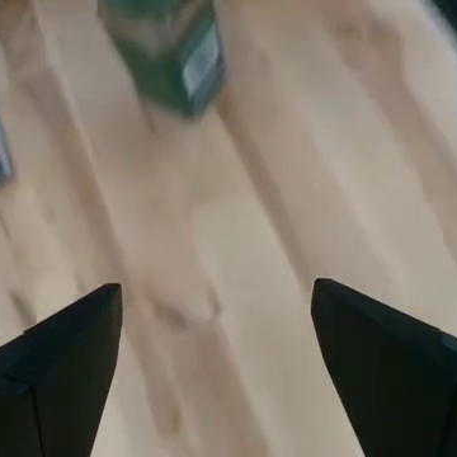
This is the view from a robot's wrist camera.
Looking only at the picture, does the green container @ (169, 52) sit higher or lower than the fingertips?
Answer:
Higher.
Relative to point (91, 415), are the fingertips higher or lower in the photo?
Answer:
Higher.
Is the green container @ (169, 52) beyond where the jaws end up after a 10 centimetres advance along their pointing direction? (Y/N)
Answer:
Y.
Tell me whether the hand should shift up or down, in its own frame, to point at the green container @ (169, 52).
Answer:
Up.
